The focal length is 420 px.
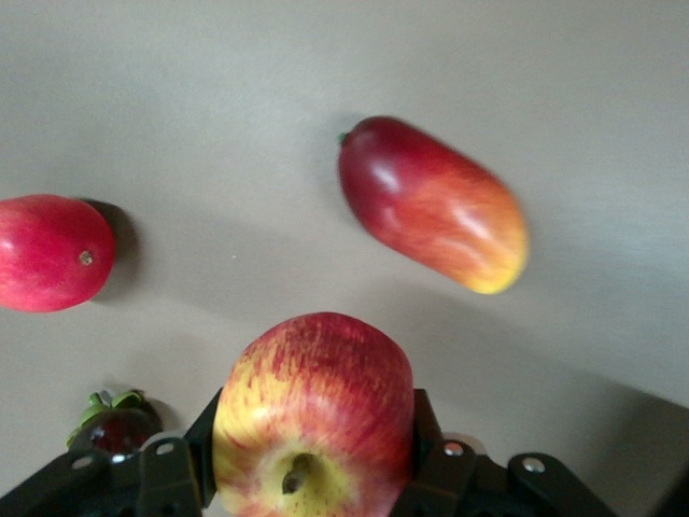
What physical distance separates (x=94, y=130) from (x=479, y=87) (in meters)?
0.251

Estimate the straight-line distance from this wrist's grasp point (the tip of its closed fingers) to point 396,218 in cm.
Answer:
10.5

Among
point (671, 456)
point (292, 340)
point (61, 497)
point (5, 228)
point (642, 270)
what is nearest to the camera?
point (61, 497)

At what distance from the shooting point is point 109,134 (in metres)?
0.278

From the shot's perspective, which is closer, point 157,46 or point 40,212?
point 40,212

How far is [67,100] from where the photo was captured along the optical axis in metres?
0.277

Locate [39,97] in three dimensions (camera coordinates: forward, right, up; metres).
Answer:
(0.279, -0.208, 0.111)

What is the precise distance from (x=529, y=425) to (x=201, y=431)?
24.2 centimetres

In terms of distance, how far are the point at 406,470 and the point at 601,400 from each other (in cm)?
21.9

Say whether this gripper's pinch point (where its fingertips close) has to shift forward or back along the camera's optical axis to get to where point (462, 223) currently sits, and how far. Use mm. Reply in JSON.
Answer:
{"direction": "forward", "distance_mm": 46}

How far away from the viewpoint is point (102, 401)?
31.8 cm

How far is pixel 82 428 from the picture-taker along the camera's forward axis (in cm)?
28.8

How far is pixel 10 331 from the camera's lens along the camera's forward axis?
12.74 inches

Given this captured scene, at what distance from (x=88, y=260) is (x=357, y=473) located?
0.725 ft

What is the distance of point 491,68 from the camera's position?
0.787ft

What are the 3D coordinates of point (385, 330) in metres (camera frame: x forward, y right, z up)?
(0.284, 0.026, -0.045)

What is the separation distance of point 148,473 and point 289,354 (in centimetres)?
4.7

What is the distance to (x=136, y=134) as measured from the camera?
27.6 centimetres

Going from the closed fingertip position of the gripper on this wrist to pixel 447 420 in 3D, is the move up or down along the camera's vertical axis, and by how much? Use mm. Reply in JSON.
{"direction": "down", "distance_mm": 49}

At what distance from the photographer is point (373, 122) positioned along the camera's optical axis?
8.61 inches

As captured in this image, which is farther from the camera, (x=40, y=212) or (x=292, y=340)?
(x=40, y=212)

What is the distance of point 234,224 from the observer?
0.280 meters

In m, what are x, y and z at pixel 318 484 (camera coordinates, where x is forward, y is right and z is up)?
(0.121, -0.009, -0.064)

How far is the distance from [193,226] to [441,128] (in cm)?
17.5

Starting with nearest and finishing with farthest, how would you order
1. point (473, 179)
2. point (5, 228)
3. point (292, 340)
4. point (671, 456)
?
point (292, 340) → point (473, 179) → point (5, 228) → point (671, 456)

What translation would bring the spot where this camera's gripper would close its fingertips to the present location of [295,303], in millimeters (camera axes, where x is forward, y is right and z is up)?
(123, -26, 35)

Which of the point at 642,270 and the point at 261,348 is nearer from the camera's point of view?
the point at 261,348
